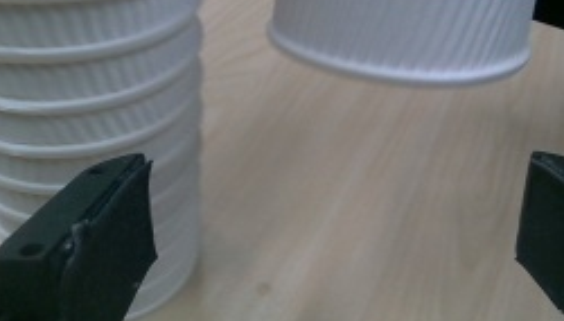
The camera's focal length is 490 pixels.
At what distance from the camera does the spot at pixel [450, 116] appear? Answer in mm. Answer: The camera sees the spot at pixel [450, 116] at a depth of 333 mm.
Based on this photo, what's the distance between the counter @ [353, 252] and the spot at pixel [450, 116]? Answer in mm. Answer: The distance of the counter @ [353, 252] from the spot at pixel [450, 116] is about 146 mm.
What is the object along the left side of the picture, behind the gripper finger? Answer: A stack of white ribbed cups
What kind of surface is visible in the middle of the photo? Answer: A light wood-grain surface
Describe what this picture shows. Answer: Between two dark gripper fingers is a light wooden surface, with a stack of white ribbed cups on the left and another white ribbed cup at the top.
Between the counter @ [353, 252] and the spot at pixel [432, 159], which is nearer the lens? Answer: Checking the spot at pixel [432, 159] against the counter @ [353, 252], the one with less depth is the counter @ [353, 252].
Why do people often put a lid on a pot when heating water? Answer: A lid traps heat, so the water boils faster.
